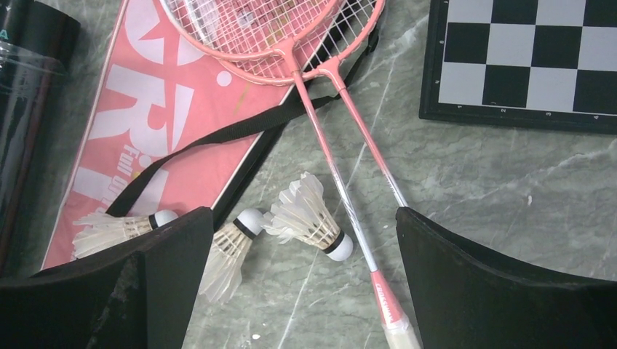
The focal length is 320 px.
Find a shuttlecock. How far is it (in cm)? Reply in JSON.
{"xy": [298, 219], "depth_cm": 26.2}
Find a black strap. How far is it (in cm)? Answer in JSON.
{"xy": [286, 112], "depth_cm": 29.9}
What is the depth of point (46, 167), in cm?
36.2
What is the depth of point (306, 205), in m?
0.264
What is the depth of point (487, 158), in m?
0.288
